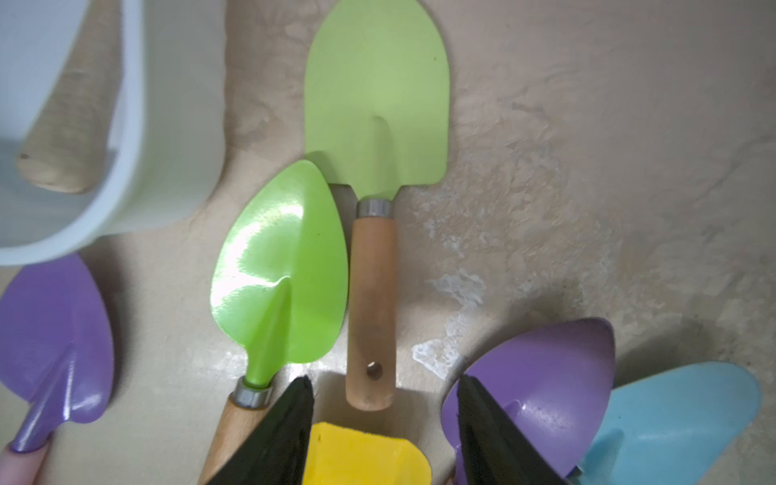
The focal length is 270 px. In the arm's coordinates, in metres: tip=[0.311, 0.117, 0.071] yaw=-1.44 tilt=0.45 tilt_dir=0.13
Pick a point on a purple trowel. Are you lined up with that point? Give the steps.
Purple trowel: pixel (542, 378)
Going straight down, the gripper lands at: (384, 359)
Error right in the image: about 0.083 m
Error up in the image: about -0.018 m
Image right, in the arm's axes = (cos(yaw), sin(yaw)) = (cos(-1.44), sin(-1.44)) = (0.130, -0.991)
Image up, in the arm's axes = (-sin(yaw), cos(yaw)) = (0.991, 0.130)
Move = error right * image right + error up * image up = 0.083 * (0.130, -0.991) + (-0.018) * (0.991, 0.130) = (-0.007, -0.085) m
Goal = tip + move = (0.311, 0.117) + (-0.007, -0.085) = (0.304, 0.032) m
Length of the move = sqrt((-0.007)^2 + (-0.085)^2) = 0.085 m
Lined up (within 0.02 m)? 0.085 >= 0.02, so no
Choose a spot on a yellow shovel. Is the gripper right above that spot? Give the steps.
Yellow shovel: pixel (361, 458)
Going straight down, the gripper lands at: (384, 359)
Error right in the image: about -0.012 m
Error up in the image: about -0.058 m
Image right, in the arm's axes = (cos(yaw), sin(yaw)) = (cos(-1.44), sin(-1.44)) = (0.130, -0.991)
Image up, in the arm's axes = (-sin(yaw), cos(yaw)) = (0.991, 0.130)
Move = error right * image right + error up * image up = -0.012 * (0.130, -0.991) + (-0.058) * (0.991, 0.130) = (-0.059, 0.004) m
Goal = tip + move = (0.311, 0.117) + (-0.059, 0.004) = (0.252, 0.121) m
Length of the move = sqrt((-0.059)^2 + 0.004^2) = 0.059 m
Lined up (within 0.02 m)? 0.059 >= 0.02, so no
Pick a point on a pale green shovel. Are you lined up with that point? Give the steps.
Pale green shovel: pixel (376, 105)
Going straight down, the gripper lands at: (384, 359)
Error right in the image: about -0.005 m
Error up in the image: about 0.117 m
Image right, in the arm's axes = (cos(yaw), sin(yaw)) = (cos(-1.44), sin(-1.44)) = (0.130, -0.991)
Image up, in the arm's axes = (-sin(yaw), cos(yaw)) = (0.991, 0.130)
Move = error right * image right + error up * image up = -0.005 * (0.130, -0.991) + 0.117 * (0.991, 0.130) = (0.115, 0.020) m
Goal = tip + move = (0.311, 0.117) + (0.115, 0.020) = (0.426, 0.137) m
Length of the move = sqrt(0.115^2 + 0.020^2) = 0.117 m
Lined up (within 0.02 m)? 0.117 >= 0.02, so no
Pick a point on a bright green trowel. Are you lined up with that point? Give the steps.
Bright green trowel: pixel (281, 273)
Going straight down, the gripper lands at: (384, 359)
Error right in the image: about -0.057 m
Error up in the image: about 0.032 m
Image right, in the arm's axes = (cos(yaw), sin(yaw)) = (cos(-1.44), sin(-1.44)) = (0.130, -0.991)
Image up, in the arm's axes = (-sin(yaw), cos(yaw)) = (0.991, 0.130)
Move = error right * image right + error up * image up = -0.057 * (0.130, -0.991) + 0.032 * (0.991, 0.130) = (0.024, 0.061) m
Goal = tip + move = (0.311, 0.117) + (0.024, 0.061) = (0.335, 0.178) m
Length of the move = sqrt(0.024^2 + 0.061^2) = 0.066 m
Lined up (within 0.02 m)? 0.066 >= 0.02, so no
